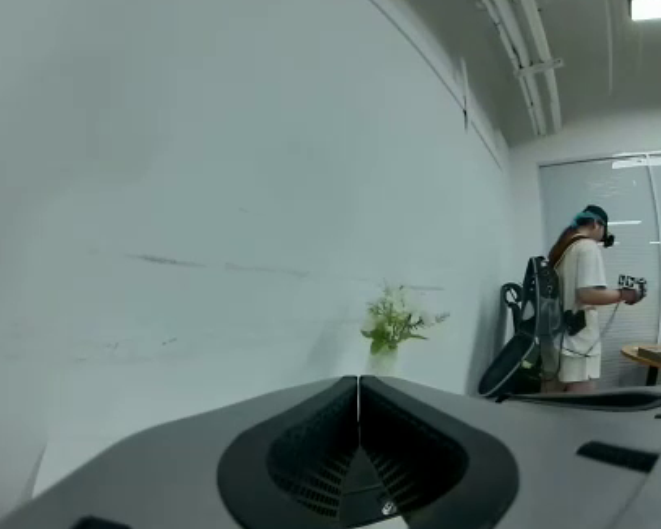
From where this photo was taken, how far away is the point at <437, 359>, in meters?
~0.93 meters
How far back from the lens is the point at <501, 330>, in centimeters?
~170 centimeters
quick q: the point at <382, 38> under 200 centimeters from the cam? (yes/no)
yes
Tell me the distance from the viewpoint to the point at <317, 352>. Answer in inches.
~21 inches
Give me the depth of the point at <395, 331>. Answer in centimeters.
~43 centimeters
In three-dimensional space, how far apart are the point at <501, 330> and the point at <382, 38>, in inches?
~83 inches
